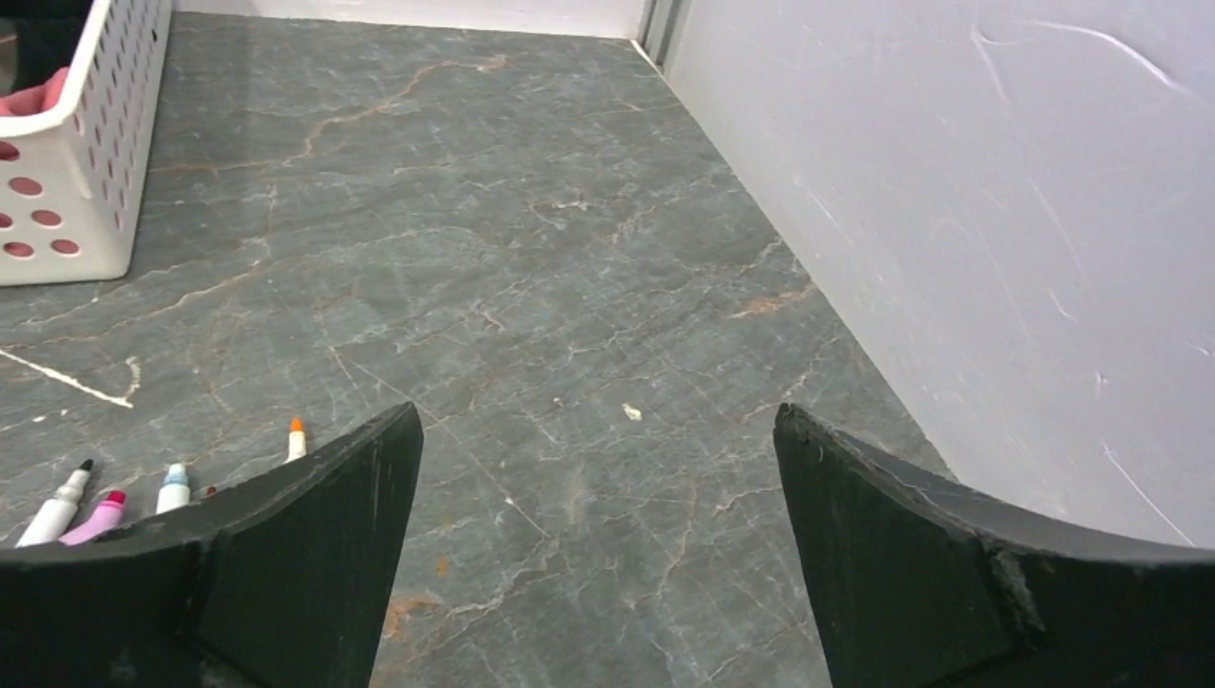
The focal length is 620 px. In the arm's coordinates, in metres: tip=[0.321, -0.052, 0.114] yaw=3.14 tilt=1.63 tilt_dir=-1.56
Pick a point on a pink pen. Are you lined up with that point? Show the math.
Pink pen: pixel (108, 515)
Going straight down, the gripper lands at: (540, 582)
Error right in the picture ≈ -0.144 m
Error up in the picture ≈ 0.006 m
Picture right, in the arm's axes = (cos(yaw), sin(yaw)) = (cos(3.14), sin(3.14)) = (-1.000, 0.002)
Picture up, in the arm's axes = (-sin(yaw), cos(yaw)) = (-0.002, -1.000)
Move = error right · picture right + error up · picture up = -0.144 · (-1.000, 0.002) + 0.006 · (-0.002, -1.000) = (0.144, -0.006) m
New position = tip + move = (0.321, -0.052) + (0.144, -0.006) = (0.465, -0.058) m
Distance to move = √(0.144² + (-0.006)²) = 0.144 m
Lined up (within 0.02 m)? 0.144 ≥ 0.02, so no
